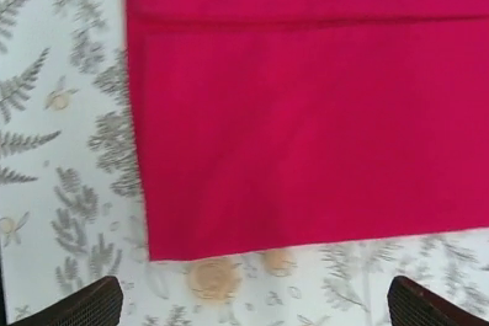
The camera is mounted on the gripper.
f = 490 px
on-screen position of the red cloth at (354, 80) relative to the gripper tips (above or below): Above
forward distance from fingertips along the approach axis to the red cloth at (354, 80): 14.9 cm
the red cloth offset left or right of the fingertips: Right 5.3 cm
